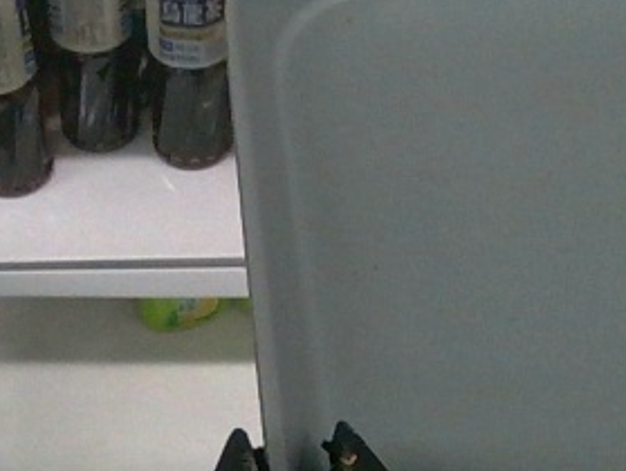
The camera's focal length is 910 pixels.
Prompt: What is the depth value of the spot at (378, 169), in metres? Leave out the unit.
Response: 0.139

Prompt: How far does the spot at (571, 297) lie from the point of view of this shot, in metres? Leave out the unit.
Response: 0.127

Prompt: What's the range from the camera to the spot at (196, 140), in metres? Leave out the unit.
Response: 0.698

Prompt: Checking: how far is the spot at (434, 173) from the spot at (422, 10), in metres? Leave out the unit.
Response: 0.037

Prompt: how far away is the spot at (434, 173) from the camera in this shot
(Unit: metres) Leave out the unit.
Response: 0.139

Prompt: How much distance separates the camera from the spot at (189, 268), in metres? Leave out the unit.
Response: 0.656

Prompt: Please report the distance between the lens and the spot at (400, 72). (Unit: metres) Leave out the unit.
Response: 0.152

